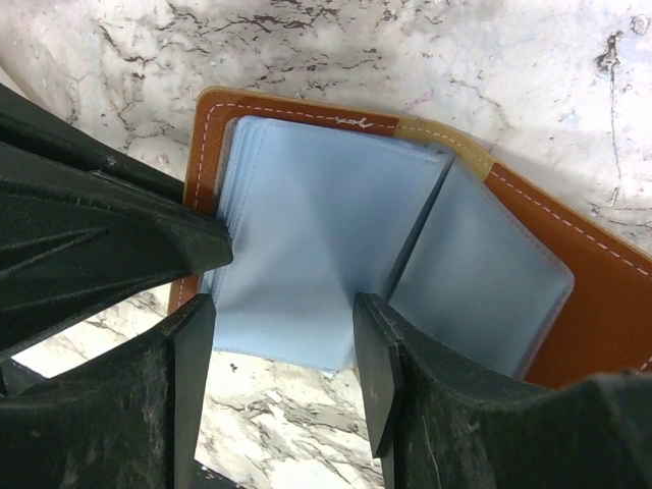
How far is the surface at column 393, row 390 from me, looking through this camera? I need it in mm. 91 mm
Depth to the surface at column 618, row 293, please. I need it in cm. 10.8 cm
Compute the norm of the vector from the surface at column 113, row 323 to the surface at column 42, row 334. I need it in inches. 6.0 in
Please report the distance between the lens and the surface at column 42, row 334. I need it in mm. 115 mm
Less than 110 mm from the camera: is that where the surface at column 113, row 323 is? no
